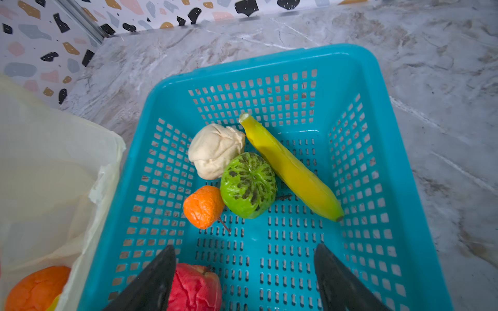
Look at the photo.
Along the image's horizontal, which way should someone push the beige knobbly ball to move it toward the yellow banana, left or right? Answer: right
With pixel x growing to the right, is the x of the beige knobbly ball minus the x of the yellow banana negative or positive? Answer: negative
